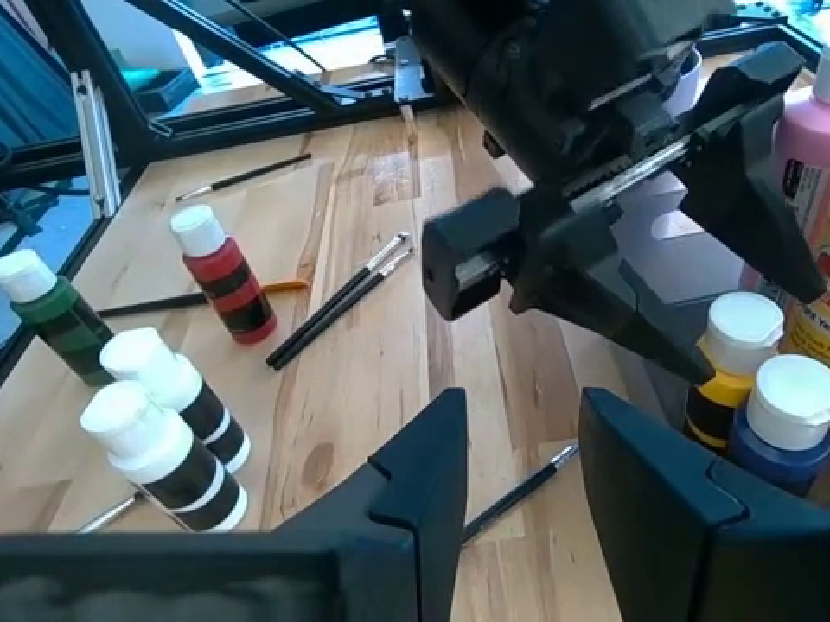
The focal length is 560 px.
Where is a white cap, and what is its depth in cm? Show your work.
Position in the image: (796, 399)
Endpoints: (779, 448), (809, 358)
Apparent span = sqrt((809 - 779)^2 + (448 - 358)^2) = 95 px
Real span ≈ 3.2 cm
Distance = focal length * real span / apparent span = 560 * 3.2 / 95 = 18.9 cm
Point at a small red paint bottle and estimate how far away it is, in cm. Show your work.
Position in the image: (215, 260)
Endpoints: (184, 210), (262, 339)
Apparent span = sqrt((262 - 184)^2 + (339 - 210)^2) = 151 px
Real span ≈ 10.0 cm
Distance = focal length * real span / apparent span = 560 * 10.0 / 151 = 37.1 cm
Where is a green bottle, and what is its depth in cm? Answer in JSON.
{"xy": [49, 304], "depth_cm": 33.8}
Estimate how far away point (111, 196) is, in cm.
56.1
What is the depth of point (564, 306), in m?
0.216
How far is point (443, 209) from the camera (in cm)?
47.5
